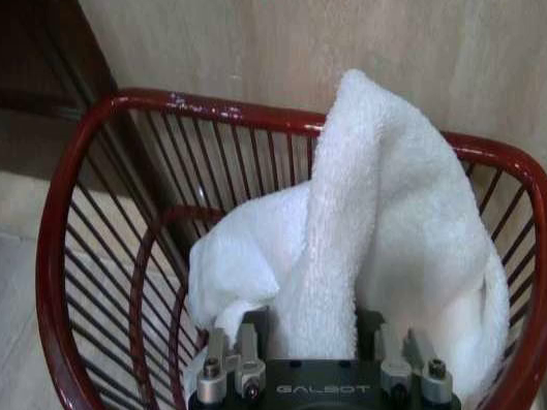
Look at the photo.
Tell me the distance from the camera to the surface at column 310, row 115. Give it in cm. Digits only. 29.7
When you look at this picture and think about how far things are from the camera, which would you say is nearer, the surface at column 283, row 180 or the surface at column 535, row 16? surface at column 535, row 16
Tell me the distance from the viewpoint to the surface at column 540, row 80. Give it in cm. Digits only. 22.9
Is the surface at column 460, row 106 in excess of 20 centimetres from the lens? Yes.
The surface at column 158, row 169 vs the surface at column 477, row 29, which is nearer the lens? surface at column 477, row 29
